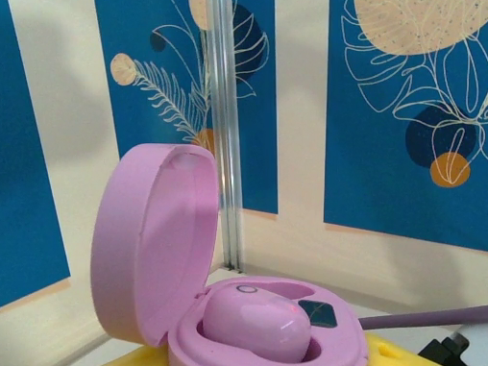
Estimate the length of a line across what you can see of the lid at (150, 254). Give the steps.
Physical span ≈ 3.6 cm
Endpoints: (133, 341), (172, 145)
Apparent span = √((172 − 133)² + (341 − 145)²) = 200 px
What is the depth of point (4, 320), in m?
0.523
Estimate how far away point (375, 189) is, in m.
0.717
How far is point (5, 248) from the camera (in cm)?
51.0
